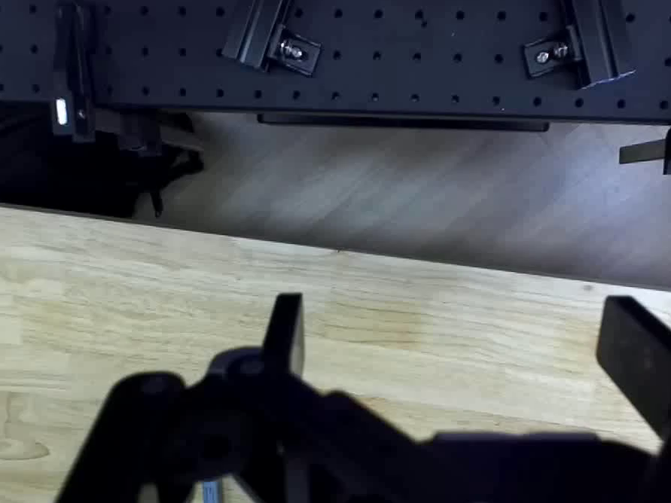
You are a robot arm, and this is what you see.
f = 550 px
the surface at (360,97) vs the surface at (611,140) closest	The surface at (360,97).
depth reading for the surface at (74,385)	56.9 centimeters.
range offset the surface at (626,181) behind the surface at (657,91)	82.4 centimeters.
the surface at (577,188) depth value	123.7 centimeters.
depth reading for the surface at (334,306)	52.8 centimeters.
